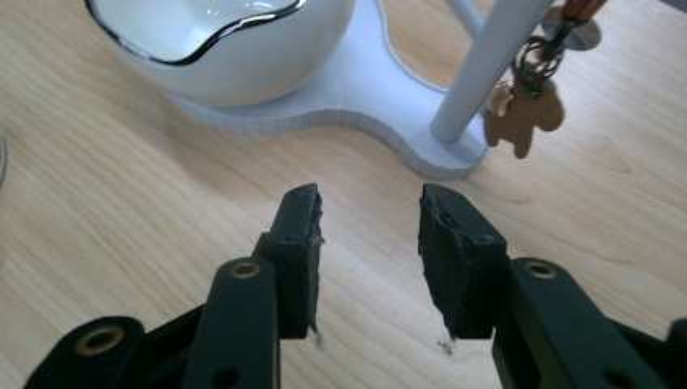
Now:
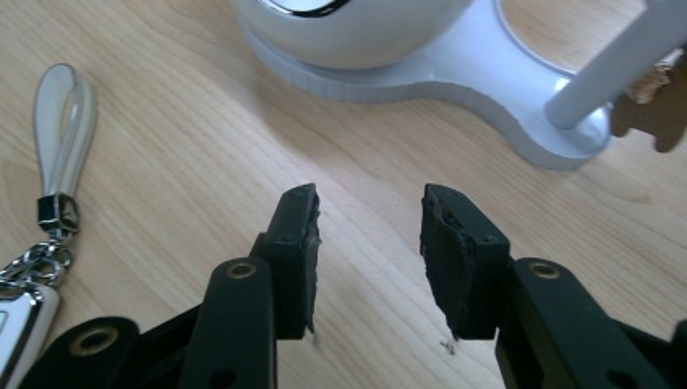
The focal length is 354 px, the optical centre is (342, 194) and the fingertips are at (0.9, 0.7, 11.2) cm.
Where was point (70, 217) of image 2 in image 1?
out of view
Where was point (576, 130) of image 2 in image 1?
[458, 143]
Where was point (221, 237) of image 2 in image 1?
[129, 271]
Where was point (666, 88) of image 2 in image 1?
[512, 102]
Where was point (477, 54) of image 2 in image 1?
[367, 81]
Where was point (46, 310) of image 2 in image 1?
out of view
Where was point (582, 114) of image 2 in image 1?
[458, 128]
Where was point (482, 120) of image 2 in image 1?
[377, 141]
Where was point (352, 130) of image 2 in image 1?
[256, 160]
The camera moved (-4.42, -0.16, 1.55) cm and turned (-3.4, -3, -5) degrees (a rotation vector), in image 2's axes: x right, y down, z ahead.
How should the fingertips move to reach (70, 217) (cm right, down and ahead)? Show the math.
Same point in image 1: out of view, so can't triangulate
Depth ≈ 16.7 cm
Right of the camera ≈ -13.0 cm
Down from the camera ≈ 1.1 cm
Offset = (right, down, depth) - fingertips = (-13.0, 1.1, 16.7) - (0.9, 0.7, 11.2) = (-13.9, 0.4, 5.5) cm
Between the fingers? no
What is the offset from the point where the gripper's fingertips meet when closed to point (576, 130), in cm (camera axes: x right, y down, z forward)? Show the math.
Same point in image 1: (458, 143)
Lens distortion: small
Corrected for the turn = (458, 143) rotated by (3.4, 3, 5) degrees = (485, 132)
Parallax in x = 485 - 576 = -91 px
Pixels from centre = 485 - 342 = 143 px
Depth = (focal length · move right - pixels from centre · move ahead) / parallax = (354 · (-4.42) - 143 · 1.55) / (-91) = (-1564.68 - 221.65) / (-91) = -1786.33 / (-91) = 19.6 cm
Right of the camera ≈ 13.1 cm
Down from the camera ≈ -3.6 cm
Offset = (right, down, depth) - fingertips = (13.1, -3.6, 19.6) - (0.9, 0.7, 11.2) = (12.2, -4.3, 8.4) cm
Between the fingers? no
